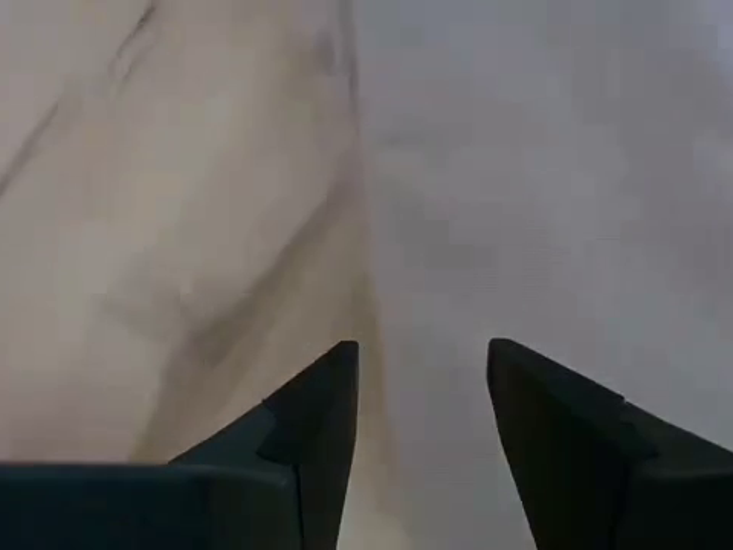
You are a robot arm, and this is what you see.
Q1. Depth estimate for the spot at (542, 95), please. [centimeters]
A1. 15.0

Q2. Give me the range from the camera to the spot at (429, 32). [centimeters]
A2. 15.2

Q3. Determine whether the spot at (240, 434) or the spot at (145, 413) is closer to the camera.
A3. spot at (240, 434)

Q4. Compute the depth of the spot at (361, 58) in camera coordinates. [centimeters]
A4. 15.2

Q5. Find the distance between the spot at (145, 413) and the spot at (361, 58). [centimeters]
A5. 12.5

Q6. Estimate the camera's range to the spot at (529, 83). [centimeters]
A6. 15.0

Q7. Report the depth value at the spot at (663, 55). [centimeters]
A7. 15.0

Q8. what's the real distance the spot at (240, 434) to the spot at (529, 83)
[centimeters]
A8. 13.5

